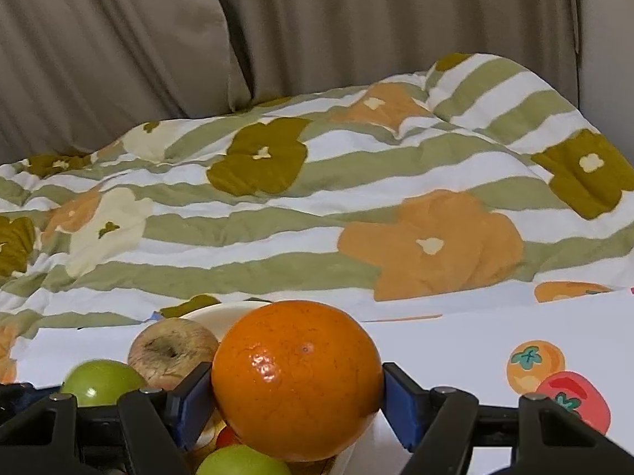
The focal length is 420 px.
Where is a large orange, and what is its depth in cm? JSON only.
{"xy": [298, 372], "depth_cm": 11.4}
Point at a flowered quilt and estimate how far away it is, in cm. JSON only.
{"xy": [452, 187], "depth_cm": 65.7}
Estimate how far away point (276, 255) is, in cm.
68.0
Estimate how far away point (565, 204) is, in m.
0.56
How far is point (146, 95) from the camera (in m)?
1.19
